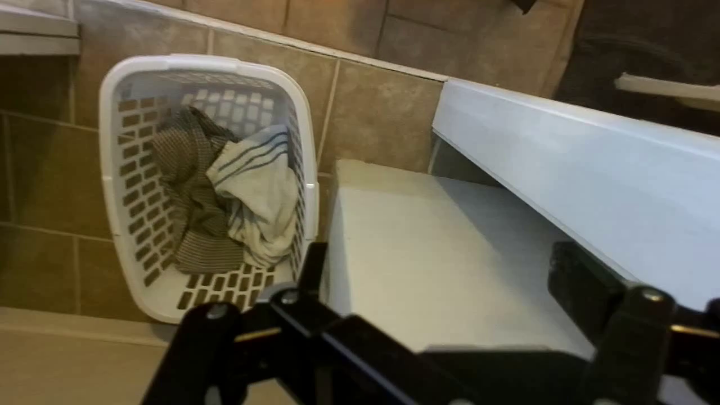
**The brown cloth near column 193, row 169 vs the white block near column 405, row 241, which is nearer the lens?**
the white block

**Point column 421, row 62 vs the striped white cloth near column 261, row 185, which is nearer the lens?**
the striped white cloth near column 261, row 185

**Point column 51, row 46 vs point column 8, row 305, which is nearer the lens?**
point column 51, row 46

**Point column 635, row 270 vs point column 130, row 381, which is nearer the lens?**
point column 635, row 270

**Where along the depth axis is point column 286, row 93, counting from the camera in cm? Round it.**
around 78 cm

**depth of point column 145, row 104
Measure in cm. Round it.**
around 86 cm

